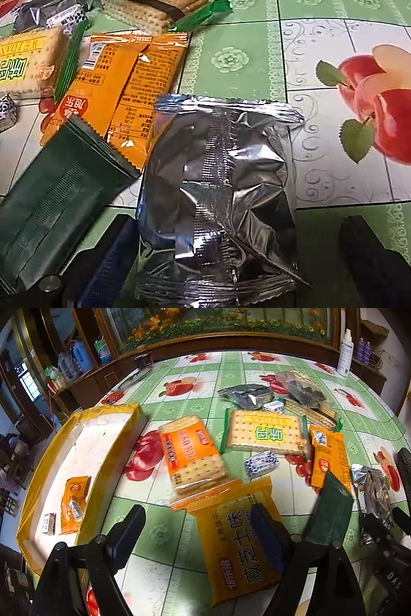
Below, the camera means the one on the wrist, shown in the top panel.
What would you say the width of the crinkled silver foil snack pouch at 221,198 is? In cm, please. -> The crinkled silver foil snack pouch at 221,198 is roughly 5.7 centimeters across.
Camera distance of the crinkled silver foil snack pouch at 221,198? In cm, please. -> The crinkled silver foil snack pouch at 221,198 lies at roughly 11.1 centimeters from the camera.
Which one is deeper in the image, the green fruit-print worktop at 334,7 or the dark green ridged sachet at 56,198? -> Of the dark green ridged sachet at 56,198 and the green fruit-print worktop at 334,7, the one sitting further away is the green fruit-print worktop.
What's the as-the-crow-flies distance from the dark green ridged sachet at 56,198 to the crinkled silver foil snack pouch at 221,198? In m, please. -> From the dark green ridged sachet at 56,198 to the crinkled silver foil snack pouch at 221,198 it is 0.078 meters.
